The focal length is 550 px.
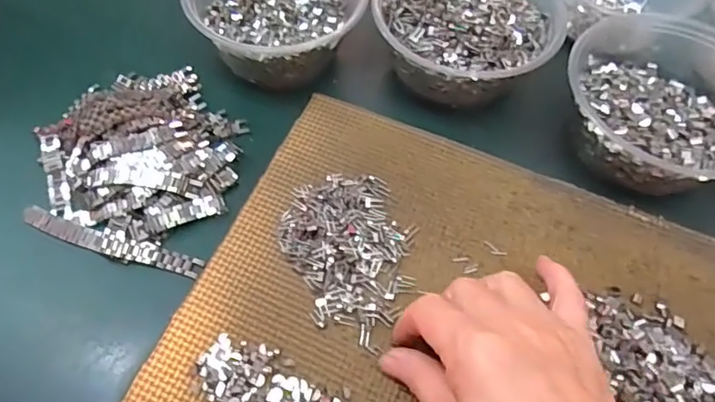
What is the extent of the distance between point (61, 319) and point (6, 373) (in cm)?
4.0

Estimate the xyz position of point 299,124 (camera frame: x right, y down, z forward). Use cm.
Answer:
(-4.4, -5.7, 40.2)

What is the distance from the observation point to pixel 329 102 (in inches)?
16.34

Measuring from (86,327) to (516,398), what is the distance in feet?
0.799

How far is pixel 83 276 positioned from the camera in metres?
0.337

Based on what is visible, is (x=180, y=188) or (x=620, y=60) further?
(x=620, y=60)

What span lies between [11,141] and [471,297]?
0.333 m

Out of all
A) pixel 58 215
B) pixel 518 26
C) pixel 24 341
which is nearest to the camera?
pixel 24 341

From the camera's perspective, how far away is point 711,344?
1.117ft

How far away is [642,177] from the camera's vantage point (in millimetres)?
371

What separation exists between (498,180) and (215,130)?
0.205 meters

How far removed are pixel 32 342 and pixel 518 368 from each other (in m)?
0.270

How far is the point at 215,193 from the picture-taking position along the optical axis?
368 mm

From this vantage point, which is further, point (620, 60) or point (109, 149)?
point (620, 60)

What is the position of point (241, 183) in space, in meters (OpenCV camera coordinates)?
(-0.082, -0.012, 0.379)

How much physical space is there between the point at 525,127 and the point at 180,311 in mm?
298

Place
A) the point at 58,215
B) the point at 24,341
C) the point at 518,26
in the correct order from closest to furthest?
the point at 24,341 → the point at 58,215 → the point at 518,26

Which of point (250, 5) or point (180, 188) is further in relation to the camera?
point (250, 5)

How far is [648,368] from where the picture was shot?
1.030 feet

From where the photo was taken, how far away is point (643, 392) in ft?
0.993

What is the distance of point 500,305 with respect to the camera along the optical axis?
0.281 metres

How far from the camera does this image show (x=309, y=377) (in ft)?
1.009

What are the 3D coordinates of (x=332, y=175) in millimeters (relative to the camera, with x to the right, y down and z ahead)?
(-18, -18, 379)
